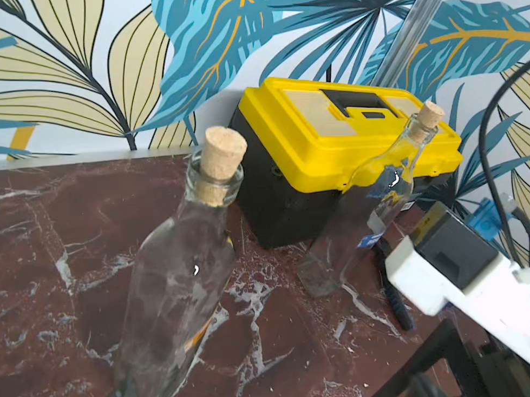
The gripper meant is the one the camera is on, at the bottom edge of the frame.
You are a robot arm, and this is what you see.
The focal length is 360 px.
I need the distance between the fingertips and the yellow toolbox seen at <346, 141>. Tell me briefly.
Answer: 38.2 cm from the fingertips.
